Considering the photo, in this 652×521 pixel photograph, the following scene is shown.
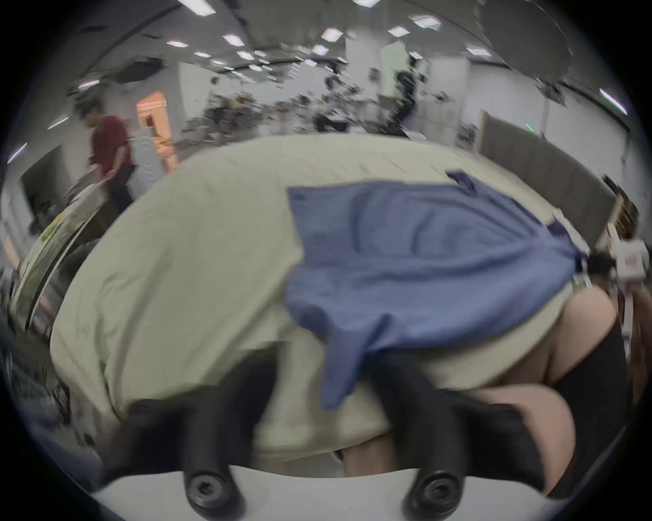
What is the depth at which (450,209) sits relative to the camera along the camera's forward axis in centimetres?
31.6

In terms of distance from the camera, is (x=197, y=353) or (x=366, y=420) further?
(x=197, y=353)

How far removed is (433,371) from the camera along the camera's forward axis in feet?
0.398

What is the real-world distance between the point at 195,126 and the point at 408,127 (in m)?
6.099

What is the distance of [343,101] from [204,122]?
4544mm

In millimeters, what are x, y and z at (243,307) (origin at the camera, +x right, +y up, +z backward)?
(-81, -46, -175)

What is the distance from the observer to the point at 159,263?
0.714 feet

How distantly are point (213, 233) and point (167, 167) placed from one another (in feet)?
14.424

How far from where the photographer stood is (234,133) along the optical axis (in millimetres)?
4470

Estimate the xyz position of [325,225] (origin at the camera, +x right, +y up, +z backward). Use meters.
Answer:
(-0.001, 0.051, -0.268)

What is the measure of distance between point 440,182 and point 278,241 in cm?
44.8

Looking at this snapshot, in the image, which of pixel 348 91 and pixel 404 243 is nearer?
pixel 404 243

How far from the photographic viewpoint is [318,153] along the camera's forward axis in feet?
1.874

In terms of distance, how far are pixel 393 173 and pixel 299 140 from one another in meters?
0.557

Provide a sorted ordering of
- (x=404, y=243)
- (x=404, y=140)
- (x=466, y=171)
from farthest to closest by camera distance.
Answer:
(x=404, y=140), (x=466, y=171), (x=404, y=243)

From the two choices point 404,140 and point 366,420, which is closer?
point 366,420

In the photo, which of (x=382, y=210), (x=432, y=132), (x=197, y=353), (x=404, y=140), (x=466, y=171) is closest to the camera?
(x=197, y=353)

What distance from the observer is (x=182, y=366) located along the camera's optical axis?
0.126 metres

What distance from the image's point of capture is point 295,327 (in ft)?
0.544

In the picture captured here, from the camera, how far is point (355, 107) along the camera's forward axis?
133.89 inches

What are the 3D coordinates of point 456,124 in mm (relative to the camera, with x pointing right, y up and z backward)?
(1946, 2054, -1957)

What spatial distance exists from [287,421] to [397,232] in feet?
0.833

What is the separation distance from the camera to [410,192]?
0.355 m
